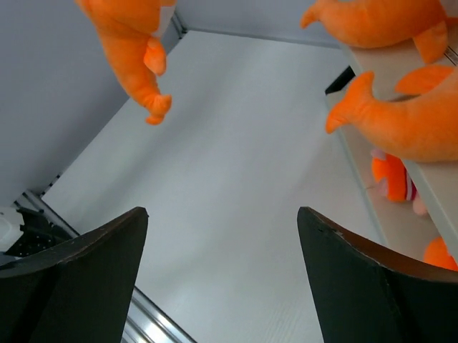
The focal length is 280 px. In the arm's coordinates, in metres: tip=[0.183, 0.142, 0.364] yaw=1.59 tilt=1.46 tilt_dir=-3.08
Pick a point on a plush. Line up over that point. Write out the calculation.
Plush: pixel (366, 24)
Spot straight below the gripper: (295, 306)
Gap right in the image ≈ 0.139 m
Gap up in the image ≈ 0.238 m
Image right, in the arm's axes = (cos(yaw), sin(yaw)) = (cos(1.59), sin(1.59)) = (-0.019, 1.000)
Image up, in the arm's axes = (-sin(yaw), cos(yaw)) = (-1.000, -0.019)
Move = gap right × image right + gap up × image up = 0.139 × (-0.019, 1.000) + 0.238 × (-1.000, -0.019) = (-0.241, 0.134) m
New position = tip + move = (0.183, 0.142) + (-0.241, 0.134) = (-0.058, 0.276) m
Distance to move = √((-0.241)² + 0.134²) = 0.276 m
Lined up already (within 0.02 m)? 0.276 ≥ 0.02, so no
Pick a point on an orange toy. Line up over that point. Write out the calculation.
Orange toy: pixel (131, 26)
Spot straight below the gripper: (295, 306)
Gap right in the image ≈ -0.099 m
Gap up in the image ≈ 0.220 m
Image right, in the arm's axes = (cos(yaw), sin(yaw)) = (cos(1.59), sin(1.59)) = (-0.019, 1.000)
Image up, in the arm's axes = (-sin(yaw), cos(yaw)) = (-1.000, -0.019)
Move = gap right × image right + gap up × image up = -0.099 × (-0.019, 1.000) + 0.220 × (-1.000, -0.019) = (-0.218, -0.103) m
New position = tip + move = (0.183, 0.142) + (-0.218, -0.103) = (-0.035, 0.039) m
Distance to move = √((-0.218)² + (-0.103)²) = 0.241 m
Lined up already (within 0.02 m)? 0.241 ≥ 0.02, so no
